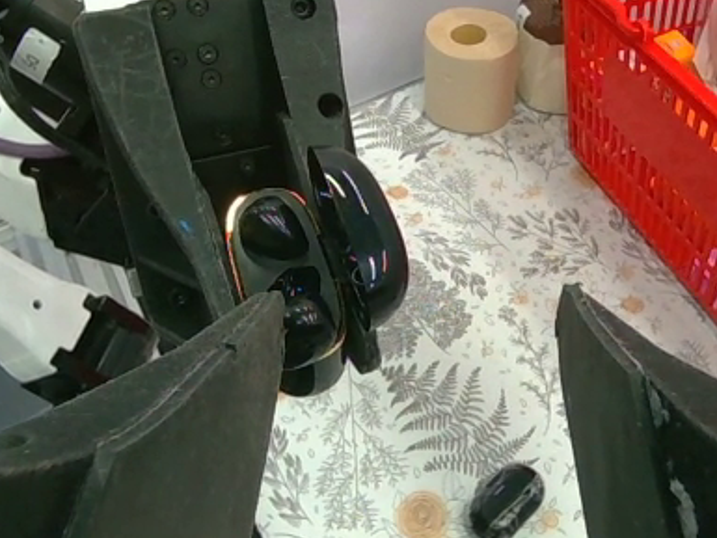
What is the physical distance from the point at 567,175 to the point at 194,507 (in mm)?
746

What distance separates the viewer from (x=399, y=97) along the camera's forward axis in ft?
2.950

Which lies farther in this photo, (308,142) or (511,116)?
(511,116)

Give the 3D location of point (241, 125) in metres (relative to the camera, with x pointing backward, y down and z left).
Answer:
(-0.239, -0.047, 0.038)

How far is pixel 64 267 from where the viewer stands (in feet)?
2.570

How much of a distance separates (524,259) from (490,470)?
0.221 meters

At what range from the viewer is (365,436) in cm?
62.9

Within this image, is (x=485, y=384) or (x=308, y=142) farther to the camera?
(x=485, y=384)

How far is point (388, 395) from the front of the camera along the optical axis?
0.651m

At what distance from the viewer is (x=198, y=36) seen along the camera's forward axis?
0.745 ft

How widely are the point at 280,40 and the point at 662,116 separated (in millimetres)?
458

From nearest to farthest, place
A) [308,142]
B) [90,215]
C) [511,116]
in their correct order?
1. [308,142]
2. [90,215]
3. [511,116]

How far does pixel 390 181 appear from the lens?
0.811 meters

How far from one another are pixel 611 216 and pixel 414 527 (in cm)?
37.5

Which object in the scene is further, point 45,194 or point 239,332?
point 45,194

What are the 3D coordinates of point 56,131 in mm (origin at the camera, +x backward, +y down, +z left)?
(-318, -59, 127)

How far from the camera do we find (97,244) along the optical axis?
1.206 feet

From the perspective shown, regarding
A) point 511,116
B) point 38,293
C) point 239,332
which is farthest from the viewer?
point 511,116

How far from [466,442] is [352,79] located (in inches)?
19.91

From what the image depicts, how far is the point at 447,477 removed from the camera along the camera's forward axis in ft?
1.965

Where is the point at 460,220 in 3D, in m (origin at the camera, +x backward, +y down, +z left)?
(-0.765, -0.051, -0.108)

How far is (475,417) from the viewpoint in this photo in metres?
0.627

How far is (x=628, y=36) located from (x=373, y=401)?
0.375m
